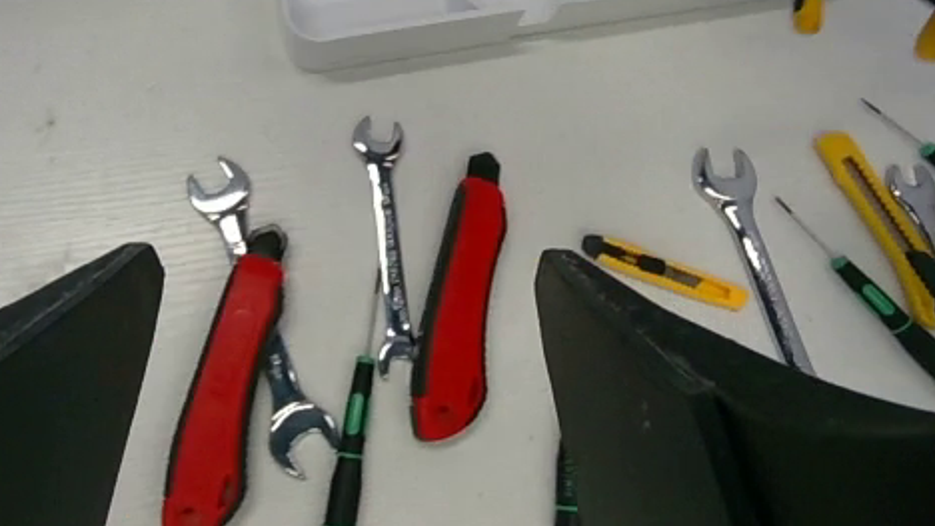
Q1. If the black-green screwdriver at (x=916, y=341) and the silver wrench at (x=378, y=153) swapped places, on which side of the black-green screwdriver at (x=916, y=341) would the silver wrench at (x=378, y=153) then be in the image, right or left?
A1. Right

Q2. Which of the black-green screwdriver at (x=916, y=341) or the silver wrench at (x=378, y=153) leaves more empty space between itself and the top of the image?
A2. The black-green screwdriver

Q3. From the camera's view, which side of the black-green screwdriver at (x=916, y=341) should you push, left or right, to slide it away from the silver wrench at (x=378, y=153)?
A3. Left

